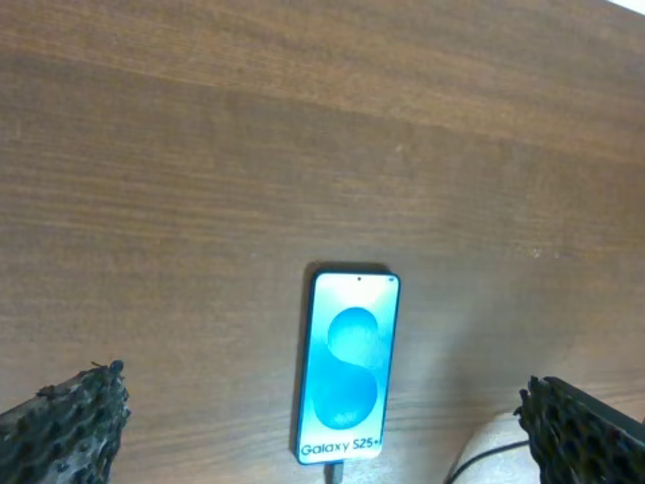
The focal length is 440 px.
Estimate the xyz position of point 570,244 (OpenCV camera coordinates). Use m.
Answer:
(0.250, 0.002, 0.432)

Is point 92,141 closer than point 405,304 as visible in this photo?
Yes

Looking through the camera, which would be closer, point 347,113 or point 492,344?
point 347,113

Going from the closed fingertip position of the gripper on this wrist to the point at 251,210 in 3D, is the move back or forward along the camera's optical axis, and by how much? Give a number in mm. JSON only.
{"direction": "forward", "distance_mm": 221}

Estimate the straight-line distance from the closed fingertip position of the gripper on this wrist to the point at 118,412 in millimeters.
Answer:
46

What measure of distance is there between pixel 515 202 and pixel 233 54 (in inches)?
10.88

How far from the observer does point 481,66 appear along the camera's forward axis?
0.370m

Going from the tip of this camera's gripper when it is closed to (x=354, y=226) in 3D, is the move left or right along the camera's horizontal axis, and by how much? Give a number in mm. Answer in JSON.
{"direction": "right", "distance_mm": 24}

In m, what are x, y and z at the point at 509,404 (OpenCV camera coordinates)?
(0.187, 0.162, 0.428)

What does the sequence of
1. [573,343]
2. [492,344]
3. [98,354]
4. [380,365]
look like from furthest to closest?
[573,343]
[492,344]
[380,365]
[98,354]

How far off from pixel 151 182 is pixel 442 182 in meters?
0.230

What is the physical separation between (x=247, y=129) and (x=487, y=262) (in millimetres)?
243

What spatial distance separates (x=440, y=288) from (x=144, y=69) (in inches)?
11.15

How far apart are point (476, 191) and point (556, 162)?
10.0 cm

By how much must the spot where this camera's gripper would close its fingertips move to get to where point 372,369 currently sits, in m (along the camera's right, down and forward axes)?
(0.040, 0.070, 0.260)

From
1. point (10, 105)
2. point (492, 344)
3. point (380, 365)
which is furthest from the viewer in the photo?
point (492, 344)

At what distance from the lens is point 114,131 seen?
0.916 feet

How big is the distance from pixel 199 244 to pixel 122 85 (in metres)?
0.112

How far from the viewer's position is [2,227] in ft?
0.867

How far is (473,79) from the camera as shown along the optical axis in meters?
0.369

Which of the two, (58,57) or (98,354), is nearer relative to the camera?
(58,57)

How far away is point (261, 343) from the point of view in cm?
33.0

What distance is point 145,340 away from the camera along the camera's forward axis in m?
0.300

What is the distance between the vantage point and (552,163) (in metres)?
0.411

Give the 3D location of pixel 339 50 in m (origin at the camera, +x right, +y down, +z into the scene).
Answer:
(0.013, -0.143, 0.325)

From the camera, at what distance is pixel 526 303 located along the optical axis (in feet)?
1.377

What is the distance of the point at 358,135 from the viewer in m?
0.338
